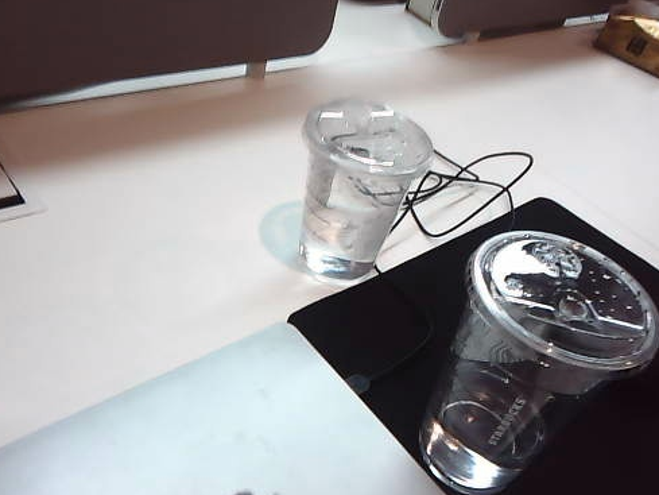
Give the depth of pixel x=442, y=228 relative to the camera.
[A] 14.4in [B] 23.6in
B
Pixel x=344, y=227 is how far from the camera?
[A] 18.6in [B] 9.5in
A
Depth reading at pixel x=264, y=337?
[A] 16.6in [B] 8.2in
A
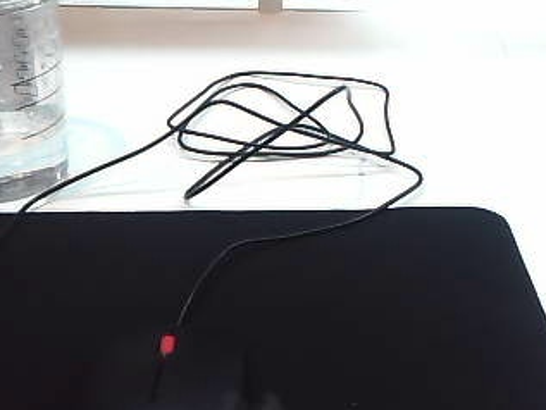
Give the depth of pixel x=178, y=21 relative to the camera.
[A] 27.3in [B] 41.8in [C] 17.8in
A
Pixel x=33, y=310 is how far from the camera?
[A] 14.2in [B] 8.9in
A
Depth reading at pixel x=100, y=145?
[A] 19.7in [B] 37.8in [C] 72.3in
A
